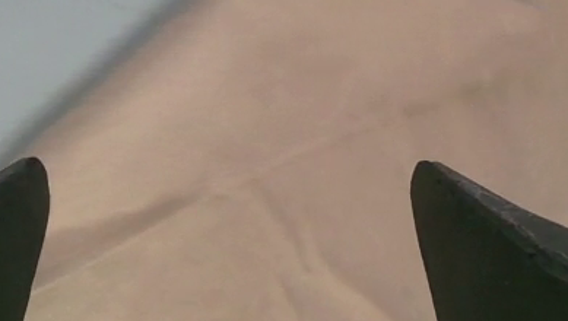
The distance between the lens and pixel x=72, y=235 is 30 centimeters.
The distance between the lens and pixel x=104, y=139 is 31 centimeters.
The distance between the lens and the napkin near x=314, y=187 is 38 centimeters.
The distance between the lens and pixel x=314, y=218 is 38 centimeters.
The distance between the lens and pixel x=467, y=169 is 44 centimeters.
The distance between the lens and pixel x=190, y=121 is 34 centimeters.
